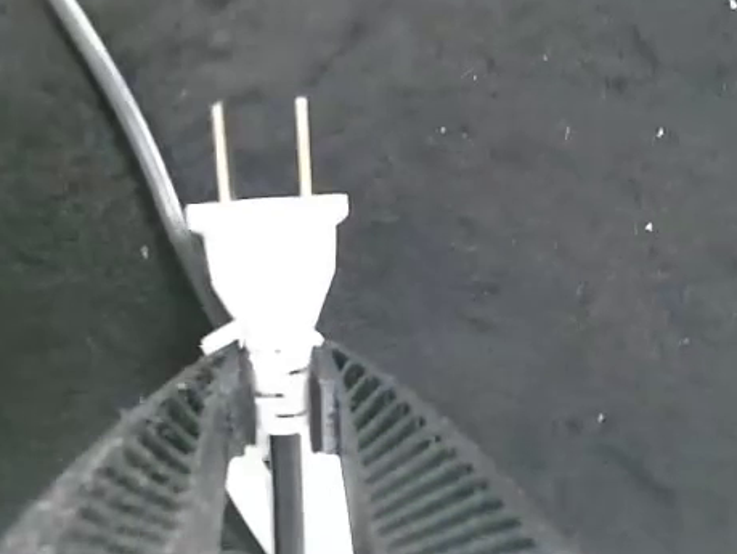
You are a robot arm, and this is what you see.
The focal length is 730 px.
Say which is more distant from the camera: the spot at pixel column 5, row 415 or the white two-prong plug at column 265, row 249.
1) the spot at pixel column 5, row 415
2) the white two-prong plug at column 265, row 249
Answer: 1
What's the z-distance of the spot at pixel column 720, row 5 from the camera?
1) 28 cm
2) 18 cm
Answer: 2
what depth is the spot at pixel column 484, row 334 at
1) 16 cm
2) 26 cm
Answer: 1
What's the front-to-back distance from the spot at pixel column 424, row 453 to the spot at pixel column 508, row 31, relative to the camera?
1) 14 cm
2) 7 cm
Answer: 2
What's nearer the camera in this picture, the spot at pixel column 281, row 4 or the spot at pixel column 373, row 419?
1) the spot at pixel column 373, row 419
2) the spot at pixel column 281, row 4
Answer: 1
Any idea how far the spot at pixel column 484, row 334 is from the white two-prong plug at column 265, row 249?
1) 6 cm
2) 4 cm
Answer: 1
